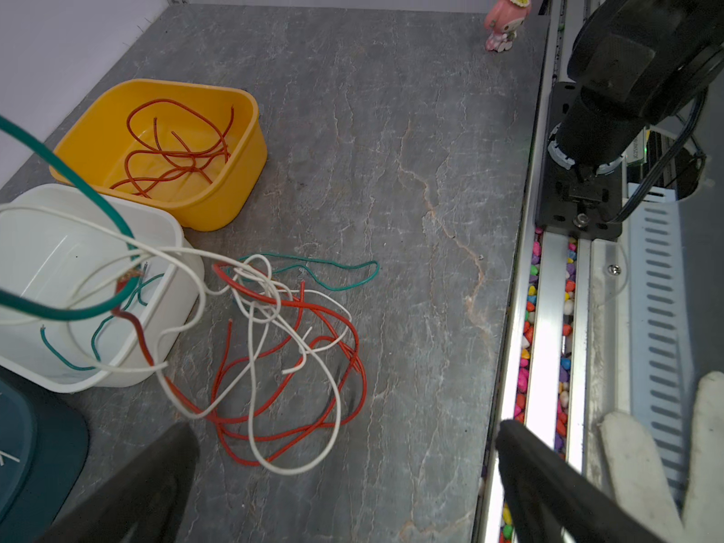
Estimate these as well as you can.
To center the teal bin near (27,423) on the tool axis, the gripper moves 23.1 cm left and 11.2 cm down.
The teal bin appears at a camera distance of 22.8 cm.
